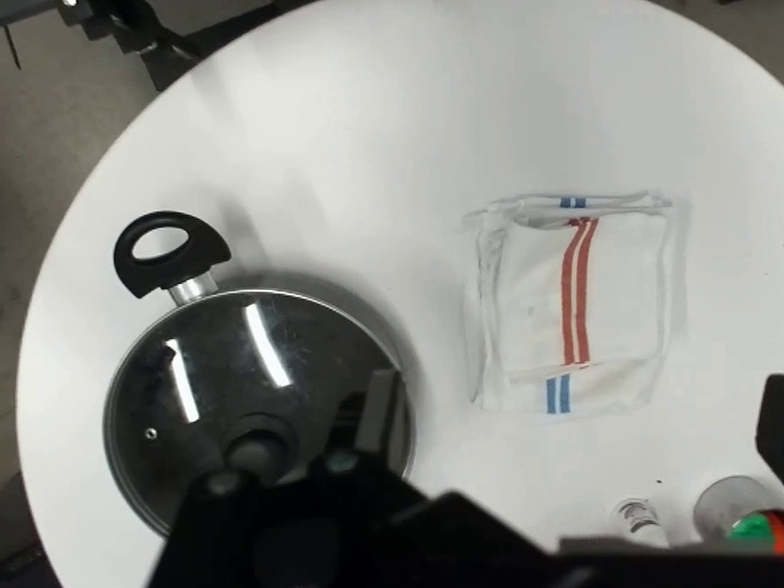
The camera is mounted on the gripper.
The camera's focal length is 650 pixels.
<question>How far off is the lid at (224,382) from whoever took this picture, in meters?</question>
<answer>Estimated at 0.523m.</answer>
<question>Give me the width of the folded towel at (615,293), please. (Unit: meters)</question>
<answer>I'd say 0.193m.</answer>
<question>How far is the lid at (224,382) to the folded towel at (615,293), in meters?</question>
<answer>The distance is about 0.347m.</answer>
